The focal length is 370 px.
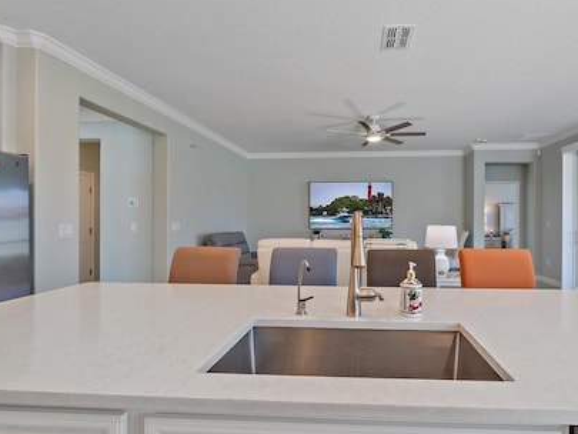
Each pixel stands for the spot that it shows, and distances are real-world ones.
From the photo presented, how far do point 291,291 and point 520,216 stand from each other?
666 centimetres

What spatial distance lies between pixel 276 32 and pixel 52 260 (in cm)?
245

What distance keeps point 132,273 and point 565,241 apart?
6.33m

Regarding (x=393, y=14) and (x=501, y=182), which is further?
(x=501, y=182)

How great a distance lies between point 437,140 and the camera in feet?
19.9

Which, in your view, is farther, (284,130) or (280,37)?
(284,130)

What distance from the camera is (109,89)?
380cm

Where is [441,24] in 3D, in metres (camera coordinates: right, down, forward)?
(1.03, -1.29, 2.33)

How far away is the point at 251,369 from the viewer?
4.29 feet

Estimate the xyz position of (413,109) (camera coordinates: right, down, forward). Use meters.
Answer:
(1.53, -1.32, 4.31)

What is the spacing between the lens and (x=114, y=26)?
108 inches

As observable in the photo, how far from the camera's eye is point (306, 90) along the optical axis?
12.7 ft

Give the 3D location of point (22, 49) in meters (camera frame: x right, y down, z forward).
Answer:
(-1.92, -1.24, 3.07)

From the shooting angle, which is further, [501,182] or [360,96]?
[501,182]

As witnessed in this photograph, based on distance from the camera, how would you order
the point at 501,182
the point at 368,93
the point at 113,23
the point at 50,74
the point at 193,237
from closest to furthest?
the point at 113,23 < the point at 50,74 < the point at 368,93 < the point at 193,237 < the point at 501,182

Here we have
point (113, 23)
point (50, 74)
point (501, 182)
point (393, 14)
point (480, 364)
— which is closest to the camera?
point (480, 364)

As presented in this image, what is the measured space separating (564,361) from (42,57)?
370 cm

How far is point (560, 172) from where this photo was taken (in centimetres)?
523

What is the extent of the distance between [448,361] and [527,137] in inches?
230

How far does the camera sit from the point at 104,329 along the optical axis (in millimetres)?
1253

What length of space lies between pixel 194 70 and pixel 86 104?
104cm

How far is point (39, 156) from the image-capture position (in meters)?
3.10

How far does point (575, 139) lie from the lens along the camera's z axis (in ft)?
16.1
